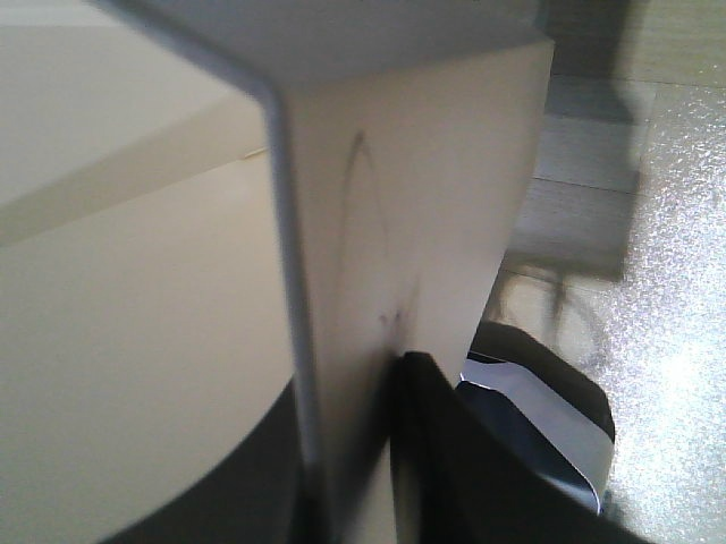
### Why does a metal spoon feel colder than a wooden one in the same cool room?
Metal conducts heat away from your hand faster than wood does.

### Estimate the distance from the camera to the spot at (x=148, y=285). (Unit: centimeters)
Estimated at 34.9 centimetres.

### The spot at pixel (x=470, y=417) or the spot at pixel (x=59, y=113): which one is farther away from the camera?
My answer is the spot at pixel (x=59, y=113).

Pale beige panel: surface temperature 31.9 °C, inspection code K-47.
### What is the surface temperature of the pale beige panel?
The pale beige panel's surface temperature is 31.9 °C.

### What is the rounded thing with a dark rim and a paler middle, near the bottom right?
An unclear dark-edged object, possibly a shoe

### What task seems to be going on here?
The task isn't clear from this view, which is mostly filled by pale surfaces very close to the camera.

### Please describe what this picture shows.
A blurry close-up shows pale beige panels meeting at a grey edge, with dark shapes at the bottom and a speckled grey surface on the right.

### Any idea how far the spot at pixel (x=474, y=513) is from the spot at (x=148, y=285)? (Unit: centimeters)
Around 32.3 centimetres, point to point.

### In this picture, how far from the camera is the spot at pixel (x=110, y=265)? (Unit: centimeters)
Depth: 35.7 centimetres.

